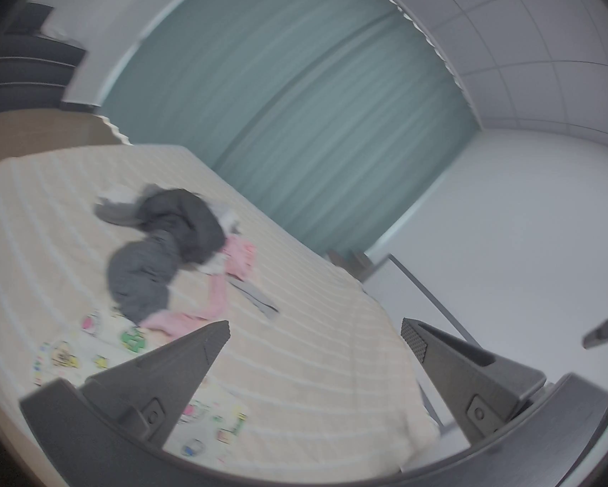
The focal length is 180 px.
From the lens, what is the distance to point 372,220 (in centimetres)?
183.2

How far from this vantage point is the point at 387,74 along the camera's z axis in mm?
1191

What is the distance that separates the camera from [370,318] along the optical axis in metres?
1.045

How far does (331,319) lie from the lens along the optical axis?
2.826 feet

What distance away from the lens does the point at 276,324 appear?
579mm

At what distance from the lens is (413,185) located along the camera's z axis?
5.585 feet

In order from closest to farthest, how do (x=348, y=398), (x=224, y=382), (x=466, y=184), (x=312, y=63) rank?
(x=224, y=382) → (x=348, y=398) → (x=312, y=63) → (x=466, y=184)

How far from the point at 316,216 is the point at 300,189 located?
0.977ft

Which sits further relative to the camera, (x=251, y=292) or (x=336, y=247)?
(x=336, y=247)

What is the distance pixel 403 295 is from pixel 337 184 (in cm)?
112.9

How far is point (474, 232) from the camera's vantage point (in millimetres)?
1119

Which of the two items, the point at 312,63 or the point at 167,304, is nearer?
the point at 167,304

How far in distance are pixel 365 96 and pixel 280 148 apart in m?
0.904

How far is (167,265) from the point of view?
1.152 ft

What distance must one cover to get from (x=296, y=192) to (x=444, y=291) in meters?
1.448

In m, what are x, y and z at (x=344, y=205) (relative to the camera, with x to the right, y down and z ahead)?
(0.392, -0.367, 1.719)

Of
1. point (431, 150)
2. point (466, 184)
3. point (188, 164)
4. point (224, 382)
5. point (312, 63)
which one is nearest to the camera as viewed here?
point (224, 382)

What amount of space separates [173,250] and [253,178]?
4.213 ft

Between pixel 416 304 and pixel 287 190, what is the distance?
1.424 meters

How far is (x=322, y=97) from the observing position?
1271 millimetres

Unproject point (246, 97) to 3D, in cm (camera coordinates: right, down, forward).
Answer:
(-48.7, -117.2, 121.2)

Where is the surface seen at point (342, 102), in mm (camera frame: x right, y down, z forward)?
(322, -1204, 1302)

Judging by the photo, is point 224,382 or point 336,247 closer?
point 224,382
